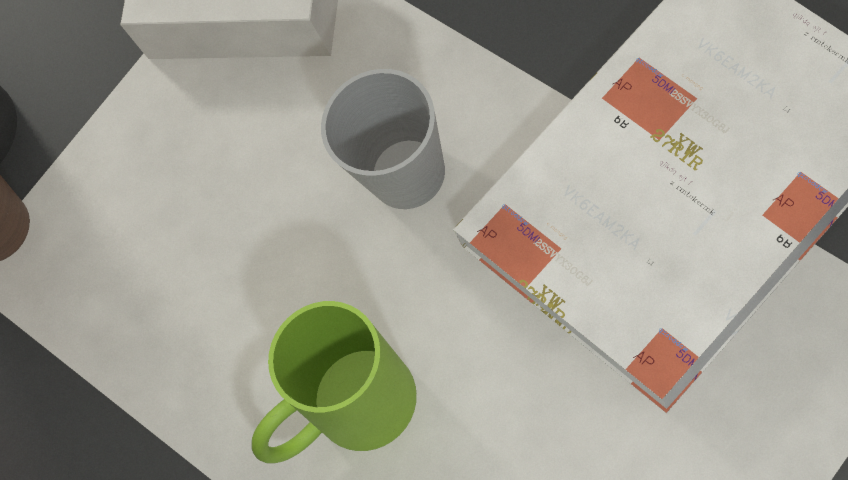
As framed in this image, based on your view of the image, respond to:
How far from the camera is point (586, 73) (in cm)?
104.3

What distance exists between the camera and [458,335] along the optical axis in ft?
3.267

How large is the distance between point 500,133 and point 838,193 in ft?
0.728

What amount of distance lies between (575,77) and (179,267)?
0.289 m

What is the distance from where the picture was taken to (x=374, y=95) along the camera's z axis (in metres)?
1.001

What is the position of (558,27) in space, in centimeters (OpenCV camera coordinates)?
(8.9, -14.1, 106.0)

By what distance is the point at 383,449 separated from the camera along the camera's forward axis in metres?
0.980

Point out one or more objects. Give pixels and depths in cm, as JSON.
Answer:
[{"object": "cup", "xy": [386, 136], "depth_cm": 103.9}]

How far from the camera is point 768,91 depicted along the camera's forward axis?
38.34 inches

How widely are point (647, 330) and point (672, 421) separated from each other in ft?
0.190

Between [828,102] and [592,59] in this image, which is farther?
[592,59]

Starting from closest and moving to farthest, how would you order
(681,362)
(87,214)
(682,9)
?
(681,362) < (682,9) < (87,214)

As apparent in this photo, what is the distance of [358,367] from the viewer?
3.276 ft

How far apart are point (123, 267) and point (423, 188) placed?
0.215 m

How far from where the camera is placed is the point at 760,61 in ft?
3.222

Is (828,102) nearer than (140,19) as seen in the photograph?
Yes

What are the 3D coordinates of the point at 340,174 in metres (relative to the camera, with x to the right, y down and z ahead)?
(-0.055, -0.043, 1.054)

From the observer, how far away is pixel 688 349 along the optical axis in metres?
0.927
